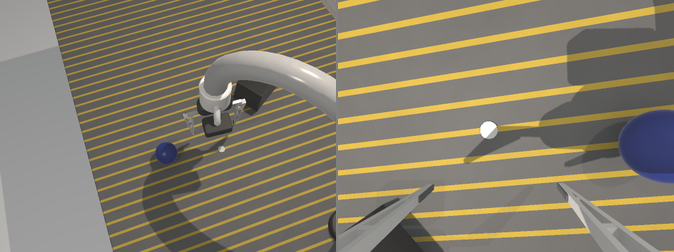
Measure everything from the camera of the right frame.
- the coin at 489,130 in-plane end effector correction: left by 0.9 cm, up by 4.3 cm
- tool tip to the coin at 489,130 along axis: 3.5 cm
